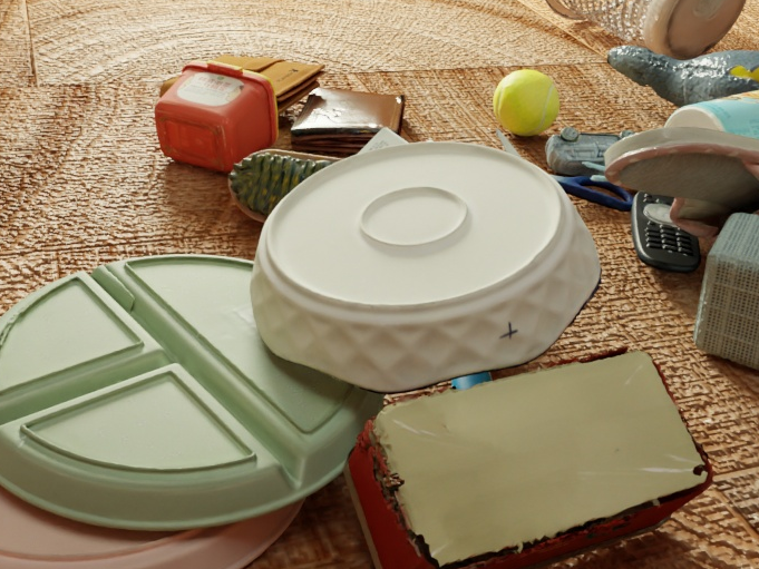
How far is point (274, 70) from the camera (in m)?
0.995
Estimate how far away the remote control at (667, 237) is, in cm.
82.3
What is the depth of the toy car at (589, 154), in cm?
94.1
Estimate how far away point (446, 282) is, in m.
0.572
